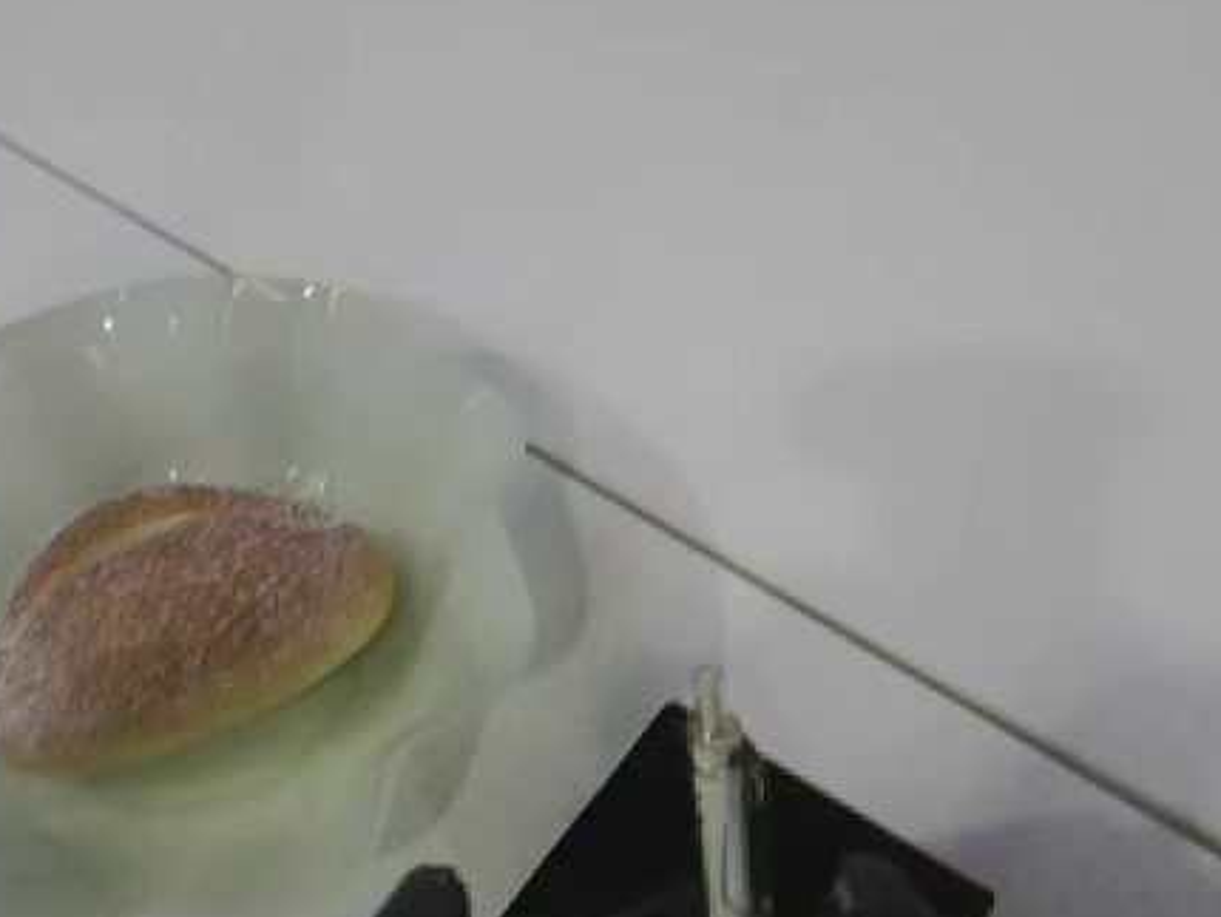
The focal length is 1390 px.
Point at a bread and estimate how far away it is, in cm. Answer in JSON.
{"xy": [191, 606], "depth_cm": 35.2}
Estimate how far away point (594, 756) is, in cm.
39.0
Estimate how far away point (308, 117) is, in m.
0.536
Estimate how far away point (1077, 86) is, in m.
0.489
